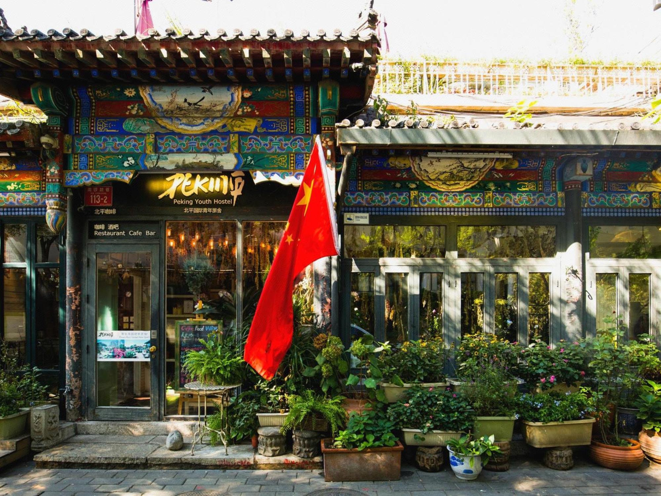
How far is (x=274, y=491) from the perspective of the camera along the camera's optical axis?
538cm

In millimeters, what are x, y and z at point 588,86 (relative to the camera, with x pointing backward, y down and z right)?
(-12836, -4261, 6809)

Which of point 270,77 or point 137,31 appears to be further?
point 137,31

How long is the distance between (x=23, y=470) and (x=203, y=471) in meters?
2.30

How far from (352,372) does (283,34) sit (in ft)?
15.7

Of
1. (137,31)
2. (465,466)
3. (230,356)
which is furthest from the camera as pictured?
(137,31)

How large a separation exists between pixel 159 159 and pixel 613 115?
8.99 m

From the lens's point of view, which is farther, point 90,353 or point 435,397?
point 90,353

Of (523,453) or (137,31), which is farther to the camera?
(137,31)

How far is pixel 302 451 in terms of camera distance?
6023mm

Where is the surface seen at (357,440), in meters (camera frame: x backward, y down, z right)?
(-5.70, 2.26, 0.31)

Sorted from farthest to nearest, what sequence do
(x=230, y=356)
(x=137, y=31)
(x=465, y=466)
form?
(x=137, y=31) > (x=230, y=356) > (x=465, y=466)

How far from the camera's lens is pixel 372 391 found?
6195mm

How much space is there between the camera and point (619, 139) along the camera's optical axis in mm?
6324

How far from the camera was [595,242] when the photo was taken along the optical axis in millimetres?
7660

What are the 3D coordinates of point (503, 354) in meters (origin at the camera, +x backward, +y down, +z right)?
(-6.81, 1.49, 2.42)

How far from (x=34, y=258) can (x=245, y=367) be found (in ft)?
12.6

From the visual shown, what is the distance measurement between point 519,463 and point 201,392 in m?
4.28

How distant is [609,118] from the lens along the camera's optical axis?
9250mm

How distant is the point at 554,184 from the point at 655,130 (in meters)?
1.53

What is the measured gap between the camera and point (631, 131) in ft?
20.8

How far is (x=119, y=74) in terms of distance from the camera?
654 centimetres

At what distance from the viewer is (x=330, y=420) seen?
5832 millimetres
